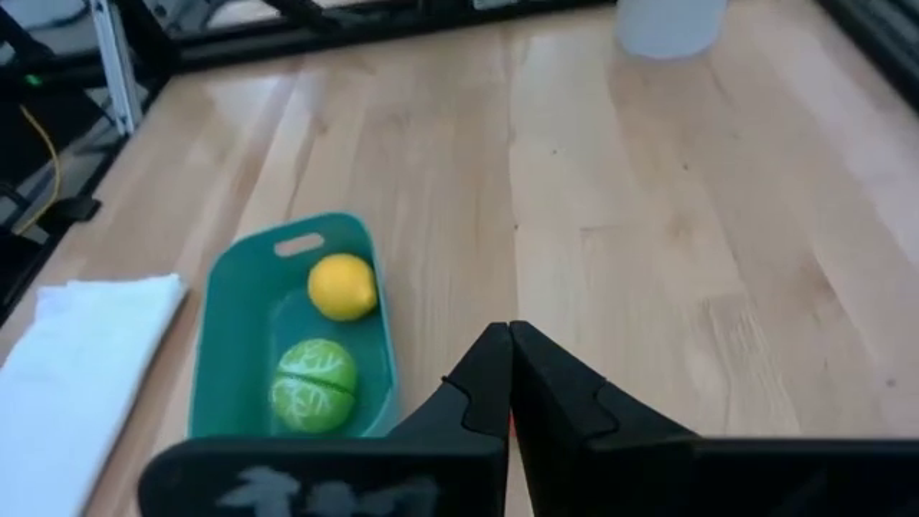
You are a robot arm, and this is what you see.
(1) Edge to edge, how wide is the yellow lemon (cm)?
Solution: 4.4
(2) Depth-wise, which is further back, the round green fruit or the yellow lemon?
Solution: yellow lemon
